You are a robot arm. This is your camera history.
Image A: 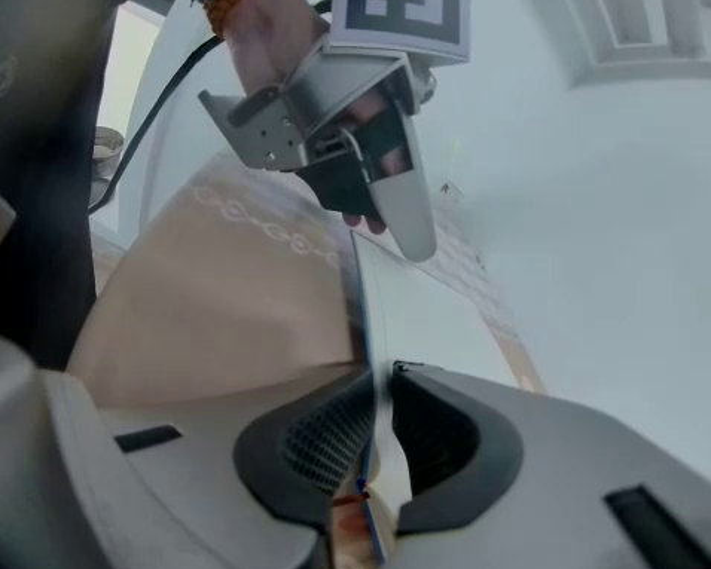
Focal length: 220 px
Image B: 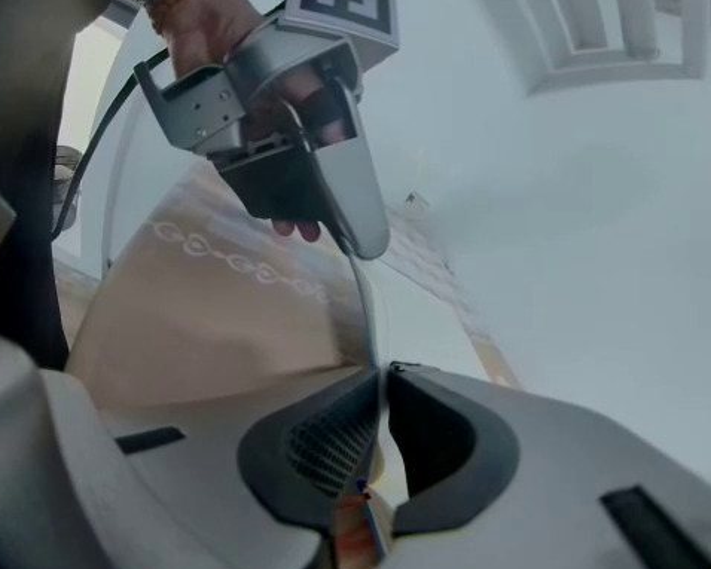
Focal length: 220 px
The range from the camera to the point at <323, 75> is 3 in.
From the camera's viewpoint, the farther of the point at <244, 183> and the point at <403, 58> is the point at <403, 58>.
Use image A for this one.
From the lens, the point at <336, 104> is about 3 in away.
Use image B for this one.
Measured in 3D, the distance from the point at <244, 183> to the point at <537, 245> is 24 in.
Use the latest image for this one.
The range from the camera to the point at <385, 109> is 20 in.
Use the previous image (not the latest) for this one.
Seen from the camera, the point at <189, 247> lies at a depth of 4 in.
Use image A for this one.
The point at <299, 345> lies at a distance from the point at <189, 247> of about 3 in.
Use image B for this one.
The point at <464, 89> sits 19 in from the camera.
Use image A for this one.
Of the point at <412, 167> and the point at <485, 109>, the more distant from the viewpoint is the point at <485, 109>.
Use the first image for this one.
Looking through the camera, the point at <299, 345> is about 4 in away.
